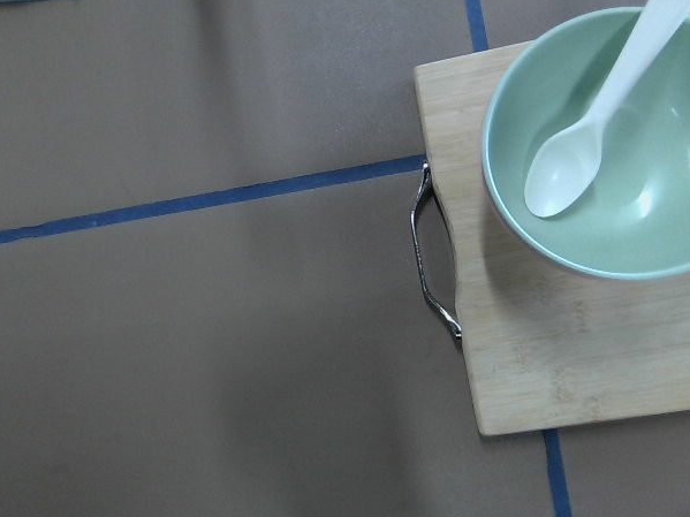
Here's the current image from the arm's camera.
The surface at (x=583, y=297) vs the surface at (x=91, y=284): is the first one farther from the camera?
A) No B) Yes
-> A) No
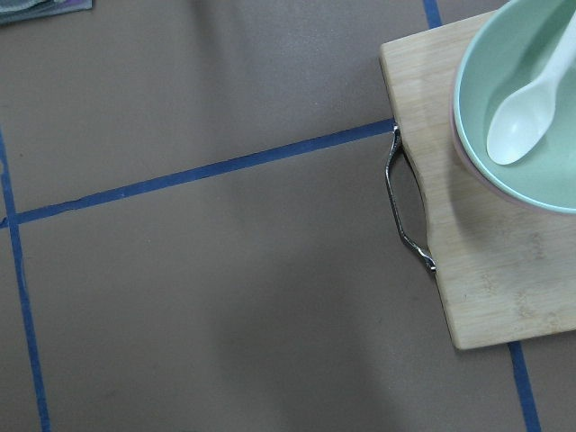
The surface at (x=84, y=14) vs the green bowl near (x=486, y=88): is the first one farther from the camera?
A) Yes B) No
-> A) Yes
